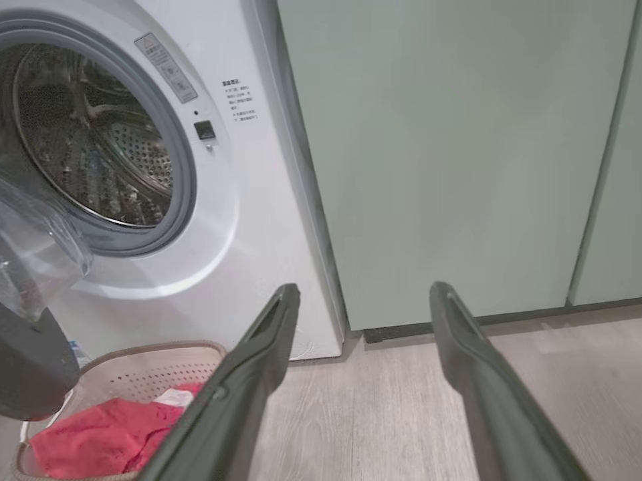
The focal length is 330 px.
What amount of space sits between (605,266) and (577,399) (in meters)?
0.24

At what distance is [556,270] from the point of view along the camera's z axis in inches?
20.63

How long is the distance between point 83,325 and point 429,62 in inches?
30.13

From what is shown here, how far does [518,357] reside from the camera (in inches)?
23.24

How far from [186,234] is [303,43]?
13.38 inches

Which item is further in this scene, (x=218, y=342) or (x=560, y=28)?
(x=218, y=342)

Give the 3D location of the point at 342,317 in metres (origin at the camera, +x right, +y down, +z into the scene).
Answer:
(0.044, 0.160, 0.664)

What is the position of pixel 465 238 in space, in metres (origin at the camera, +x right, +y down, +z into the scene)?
(0.237, -0.004, 0.511)

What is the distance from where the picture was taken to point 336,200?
0.50 m

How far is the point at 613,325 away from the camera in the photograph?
0.59m

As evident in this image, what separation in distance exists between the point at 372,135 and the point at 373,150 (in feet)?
0.07

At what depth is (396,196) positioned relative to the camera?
1.601ft

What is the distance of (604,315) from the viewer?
0.62 metres

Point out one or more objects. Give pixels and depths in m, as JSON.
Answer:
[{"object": "bare metal drum", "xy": [89, 147], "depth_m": 0.680}, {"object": "washing machine", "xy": [248, 201], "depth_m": 0.501}]

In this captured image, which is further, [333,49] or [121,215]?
[121,215]

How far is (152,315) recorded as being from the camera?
2.112 feet

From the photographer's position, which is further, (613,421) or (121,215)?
(121,215)

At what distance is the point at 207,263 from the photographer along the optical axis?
587mm
